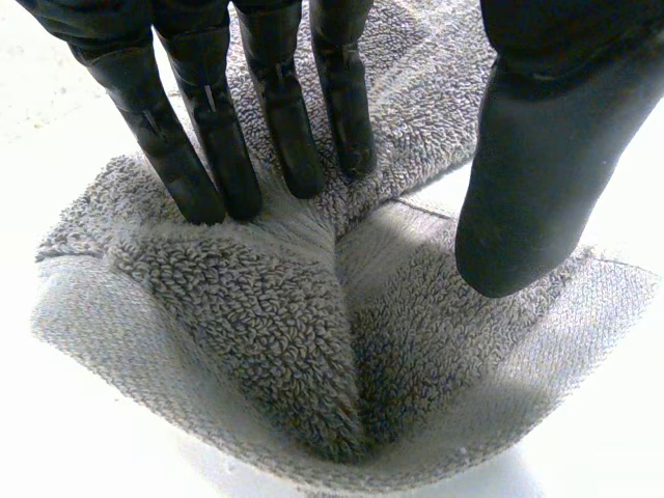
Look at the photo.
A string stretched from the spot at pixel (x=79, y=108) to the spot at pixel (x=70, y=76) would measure 1.9 in.
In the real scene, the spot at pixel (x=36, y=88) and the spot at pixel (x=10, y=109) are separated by 1.8 in, point to point.
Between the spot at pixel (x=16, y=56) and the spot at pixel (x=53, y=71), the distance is 1.6 in.
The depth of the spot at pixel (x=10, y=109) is 22.1 in.
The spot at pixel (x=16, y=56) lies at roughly 21.2 in from the camera.
